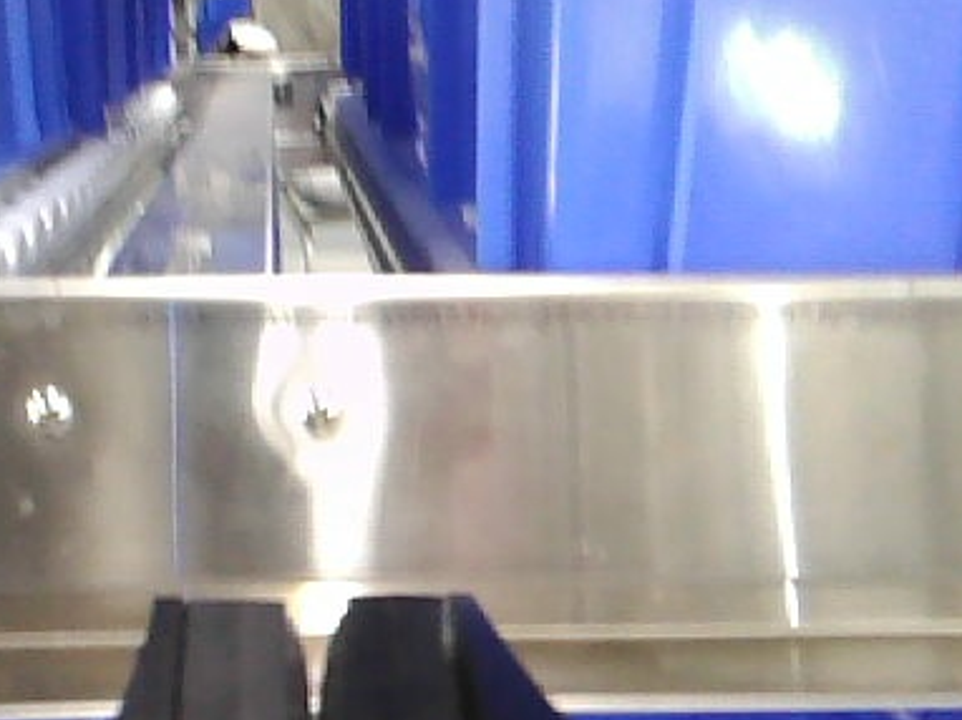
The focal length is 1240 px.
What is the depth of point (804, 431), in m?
0.27
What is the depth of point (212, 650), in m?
0.10
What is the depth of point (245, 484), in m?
0.26
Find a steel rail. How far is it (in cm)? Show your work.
Location: (638, 459)
Edge pixels: (303, 277), (309, 635)
Size in pixels = √((309 − 303)² + (635 − 277)²) = 358 px
Actual size ≈ 7.2 cm
Depth = focal length × actual size / size in pixels = 1240 × 7.2 / 358 = 24.9 cm
